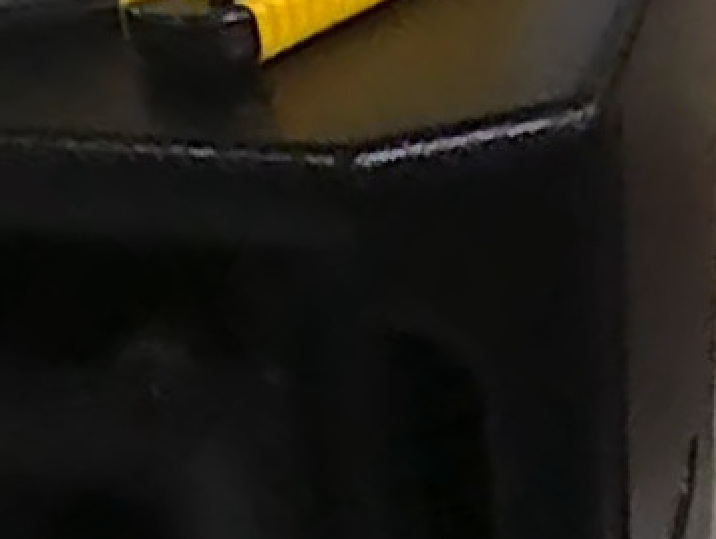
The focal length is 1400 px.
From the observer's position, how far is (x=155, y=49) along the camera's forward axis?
1.167 feet

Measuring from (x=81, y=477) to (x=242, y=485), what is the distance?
0.051 meters

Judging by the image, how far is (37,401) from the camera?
1.384 feet

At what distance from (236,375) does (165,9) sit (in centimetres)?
11.0

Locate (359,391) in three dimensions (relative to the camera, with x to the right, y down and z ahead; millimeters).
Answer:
(0, 35, 405)

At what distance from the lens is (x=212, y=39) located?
1.152ft

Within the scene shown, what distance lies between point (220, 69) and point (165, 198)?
1.36 inches

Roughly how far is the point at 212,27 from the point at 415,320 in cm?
9.6

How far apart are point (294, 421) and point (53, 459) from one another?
0.080 metres

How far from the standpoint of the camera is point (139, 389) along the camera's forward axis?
16.25 inches

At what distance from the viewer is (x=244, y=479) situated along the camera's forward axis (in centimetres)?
43.3

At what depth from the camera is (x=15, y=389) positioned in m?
0.419

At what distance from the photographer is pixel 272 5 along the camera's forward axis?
0.339 metres

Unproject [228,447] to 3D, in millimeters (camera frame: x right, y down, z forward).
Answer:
(-39, 54, 426)

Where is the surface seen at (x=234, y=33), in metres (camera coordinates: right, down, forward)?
(-0.030, -0.057, 0.346)

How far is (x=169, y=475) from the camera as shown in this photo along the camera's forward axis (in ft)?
1.437

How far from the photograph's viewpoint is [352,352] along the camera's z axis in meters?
0.396

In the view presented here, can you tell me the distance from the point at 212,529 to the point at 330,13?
7.03 inches
